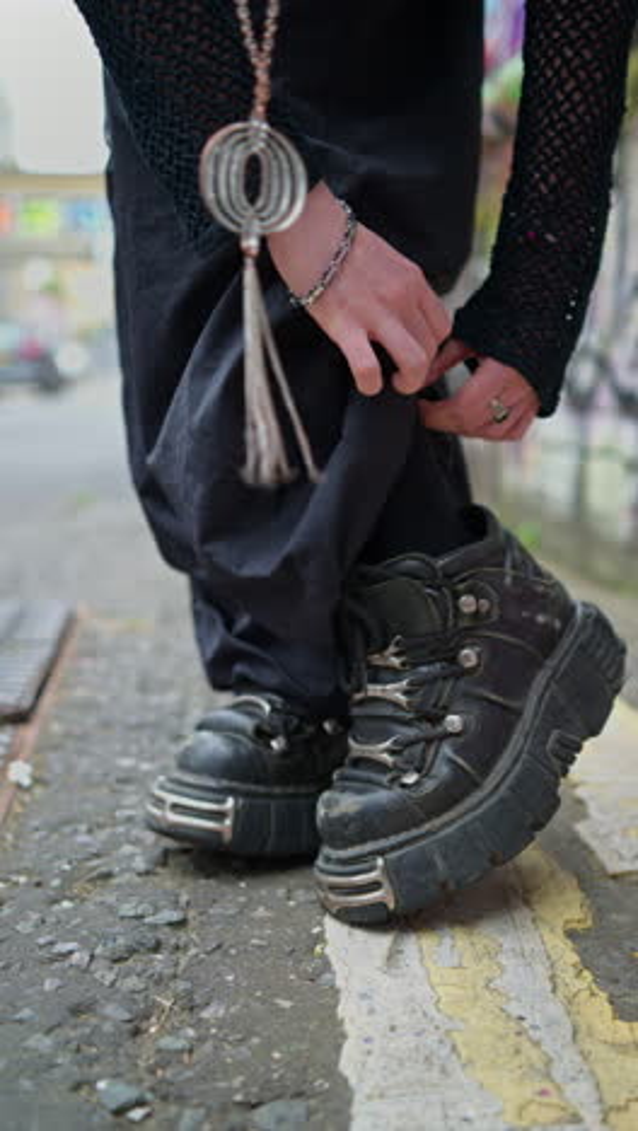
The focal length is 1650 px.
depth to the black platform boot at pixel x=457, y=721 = 99.5 cm
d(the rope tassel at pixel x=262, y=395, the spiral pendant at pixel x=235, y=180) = 11.9 cm
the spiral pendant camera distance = 91.2 cm
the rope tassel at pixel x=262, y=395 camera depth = 92.0 cm
